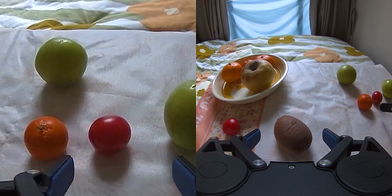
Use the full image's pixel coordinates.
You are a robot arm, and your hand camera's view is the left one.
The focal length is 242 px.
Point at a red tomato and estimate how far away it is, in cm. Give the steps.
Pixel: (109, 133)
Edges: (90, 143), (129, 124)
Span in the image = √((129 − 90)² + (143 − 124)²) = 43 px
True span ≈ 3.4 cm
Depth = focal length × true span ÷ span in the image = 242 × 3.4 ÷ 43 = 19.1 cm
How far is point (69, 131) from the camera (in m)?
0.212
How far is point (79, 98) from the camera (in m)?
0.238
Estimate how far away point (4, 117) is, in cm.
22.4
